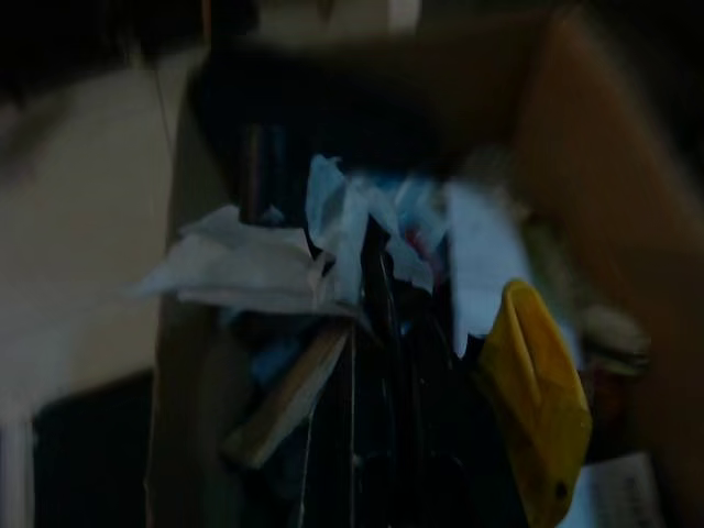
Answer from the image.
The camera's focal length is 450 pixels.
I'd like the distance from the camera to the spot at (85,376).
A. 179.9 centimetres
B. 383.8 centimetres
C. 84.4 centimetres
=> C
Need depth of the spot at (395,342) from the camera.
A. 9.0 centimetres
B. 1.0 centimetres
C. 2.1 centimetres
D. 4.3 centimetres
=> A
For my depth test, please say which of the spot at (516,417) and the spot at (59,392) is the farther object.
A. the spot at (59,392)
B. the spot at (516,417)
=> A
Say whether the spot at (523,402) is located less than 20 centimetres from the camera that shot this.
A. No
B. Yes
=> B
